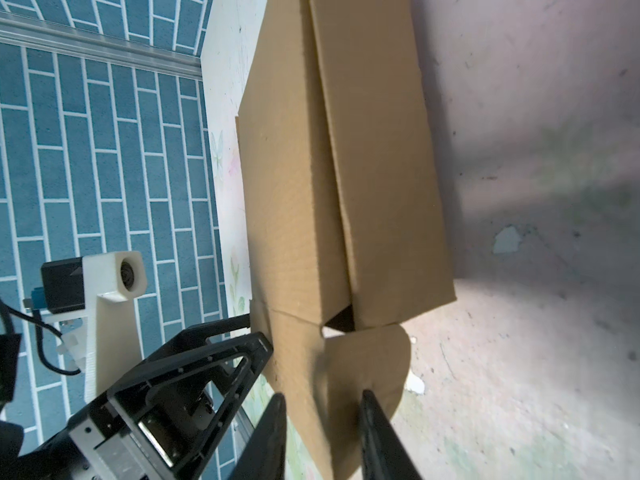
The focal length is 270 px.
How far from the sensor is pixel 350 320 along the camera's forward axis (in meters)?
0.093

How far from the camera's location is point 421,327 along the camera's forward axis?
15.2cm

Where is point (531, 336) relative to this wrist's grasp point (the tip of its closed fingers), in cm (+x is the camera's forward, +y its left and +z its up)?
(1.5, -8.6, 1.9)

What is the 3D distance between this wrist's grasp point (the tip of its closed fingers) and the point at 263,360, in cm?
7.2

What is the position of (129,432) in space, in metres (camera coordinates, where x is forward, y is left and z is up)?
(0.131, 0.095, -0.090)

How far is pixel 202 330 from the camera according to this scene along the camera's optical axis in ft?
0.701

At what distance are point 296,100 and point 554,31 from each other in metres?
0.092

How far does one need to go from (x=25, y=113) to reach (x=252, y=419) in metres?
0.656

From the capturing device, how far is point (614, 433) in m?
0.088

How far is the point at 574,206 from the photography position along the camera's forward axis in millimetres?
94

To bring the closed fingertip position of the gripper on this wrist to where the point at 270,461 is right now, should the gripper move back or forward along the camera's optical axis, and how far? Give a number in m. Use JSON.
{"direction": "back", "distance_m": 0.027}

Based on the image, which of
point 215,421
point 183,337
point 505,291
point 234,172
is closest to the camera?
point 505,291

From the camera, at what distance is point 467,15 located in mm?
121

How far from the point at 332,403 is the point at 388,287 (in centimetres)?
4.0

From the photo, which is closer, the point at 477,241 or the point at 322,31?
the point at 322,31

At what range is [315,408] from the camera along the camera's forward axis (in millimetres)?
93

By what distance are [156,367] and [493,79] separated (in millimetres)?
203

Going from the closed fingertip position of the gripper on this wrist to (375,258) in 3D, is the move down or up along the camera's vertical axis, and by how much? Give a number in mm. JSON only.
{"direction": "up", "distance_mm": 48}

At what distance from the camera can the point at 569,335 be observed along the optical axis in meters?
0.097

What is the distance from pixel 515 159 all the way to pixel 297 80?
89 mm

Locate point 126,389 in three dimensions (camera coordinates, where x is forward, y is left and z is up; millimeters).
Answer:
(131, 97, -70)

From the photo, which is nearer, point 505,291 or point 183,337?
point 505,291

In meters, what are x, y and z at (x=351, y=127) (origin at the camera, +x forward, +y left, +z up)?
(0.097, -0.011, 0.037)

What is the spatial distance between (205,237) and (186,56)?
1.219ft

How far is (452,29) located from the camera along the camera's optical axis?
0.416 ft

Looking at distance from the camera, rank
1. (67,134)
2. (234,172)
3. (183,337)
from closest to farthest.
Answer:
(183,337), (234,172), (67,134)

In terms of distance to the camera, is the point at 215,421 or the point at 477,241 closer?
the point at 477,241
